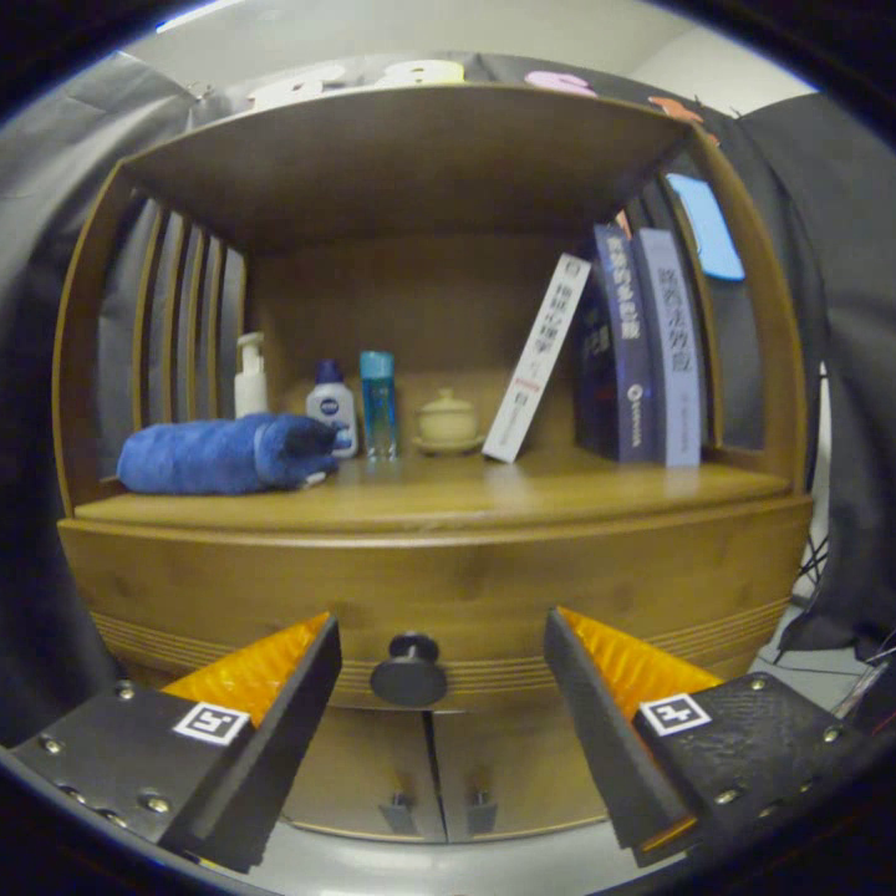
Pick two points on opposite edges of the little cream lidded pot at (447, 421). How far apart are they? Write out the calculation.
Physical span ≈ 6.7 cm
Opposite edges: (417, 422), (478, 422)
Span in pixels = 478 − 417 = 61 px
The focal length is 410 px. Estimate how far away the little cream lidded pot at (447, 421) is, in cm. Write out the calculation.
Distance from the camera = focal length × physical span / span in pixels = 410 × 6.7 / 61 = 45.0 cm
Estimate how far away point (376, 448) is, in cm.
47.2
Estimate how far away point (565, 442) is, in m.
0.532
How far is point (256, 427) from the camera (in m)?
0.276
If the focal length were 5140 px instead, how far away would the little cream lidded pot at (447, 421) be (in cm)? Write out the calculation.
Distance from the camera = focal length × physical span / span in pixels = 5140 × 6.7 / 61 = 564.6 cm
